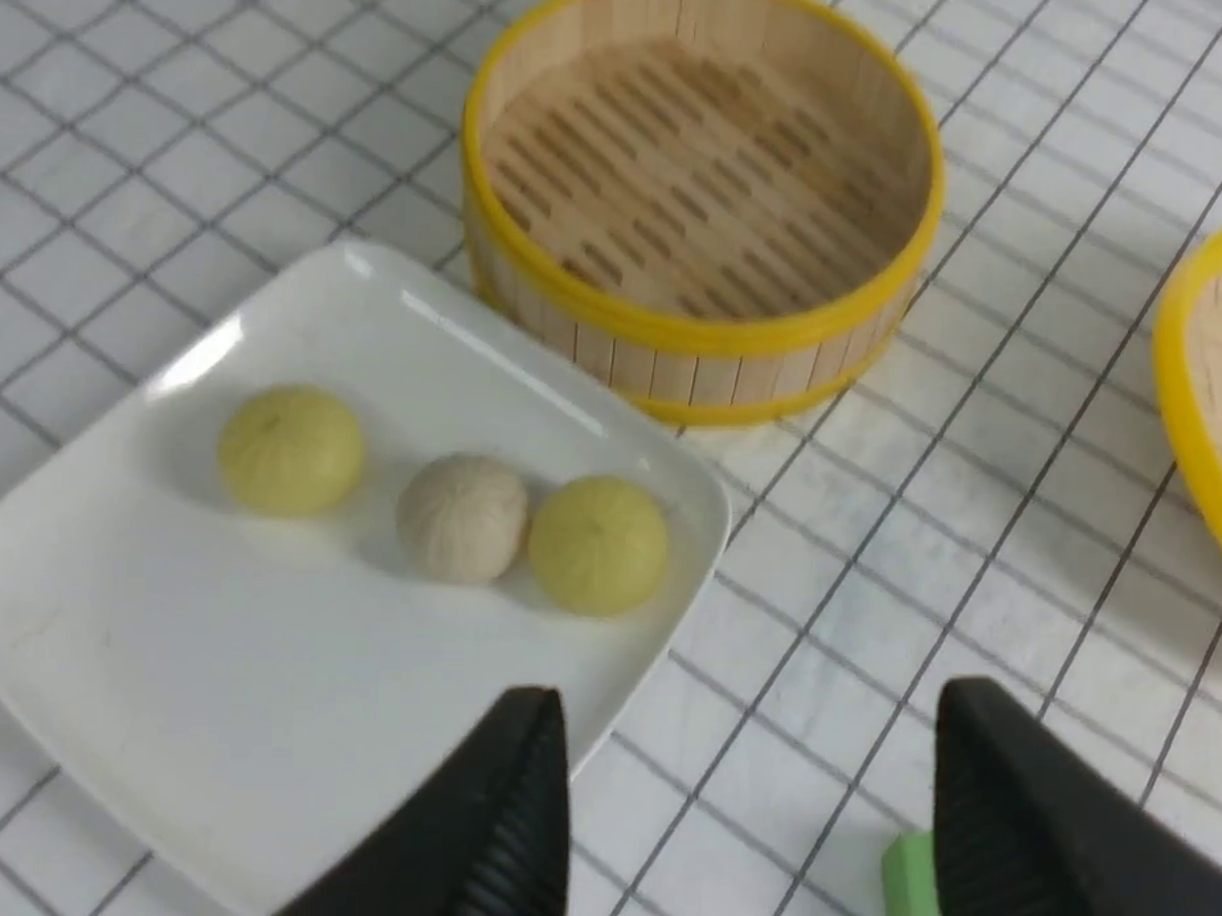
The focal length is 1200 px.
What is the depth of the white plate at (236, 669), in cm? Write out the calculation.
Real span ~ 24.7 cm
Opposite edges: (106, 806), (571, 366)
Apparent span = sqrt((571 - 106)**2 + (806 - 366)**2) = 640 px
Distance = focal length * real span / apparent span = 1200 * 24.7 / 640 = 46.3 cm
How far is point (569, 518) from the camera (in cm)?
46.7
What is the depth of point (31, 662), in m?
0.45
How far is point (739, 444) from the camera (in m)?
0.55
